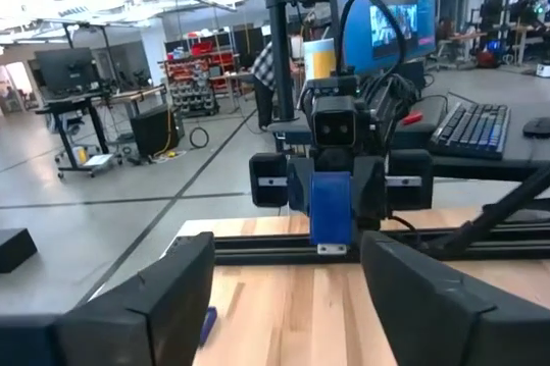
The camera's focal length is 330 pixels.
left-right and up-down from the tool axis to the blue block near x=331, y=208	1.8 in to the right / 2.0 in down
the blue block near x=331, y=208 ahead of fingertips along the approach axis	5.7 in
